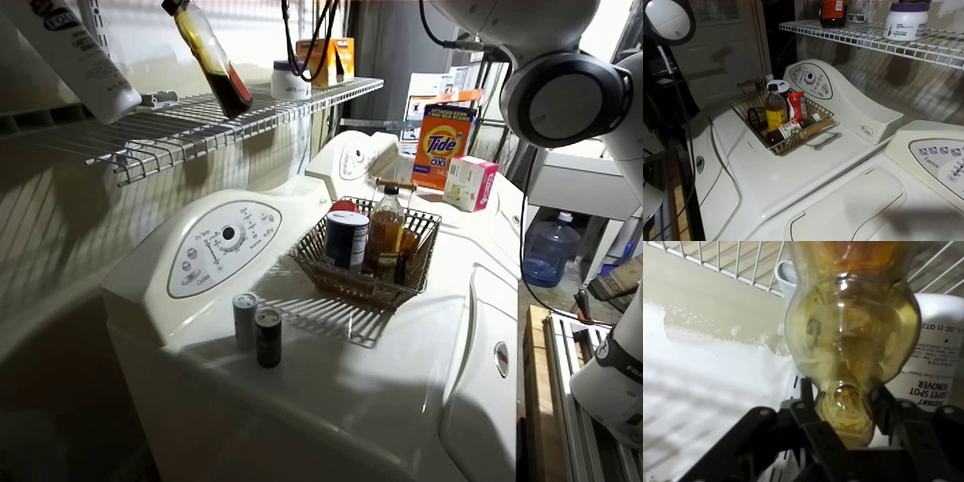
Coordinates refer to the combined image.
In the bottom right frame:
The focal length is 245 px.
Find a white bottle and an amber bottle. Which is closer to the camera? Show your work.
White bottle: pixel (935, 348), depth ≈ 25.8 cm
Amber bottle: pixel (851, 324), depth ≈ 13.2 cm
Compare the depths: 13.2 < 25.8
Closer: amber bottle
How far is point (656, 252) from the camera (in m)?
0.369
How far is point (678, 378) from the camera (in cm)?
33.0
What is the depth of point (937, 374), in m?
0.263
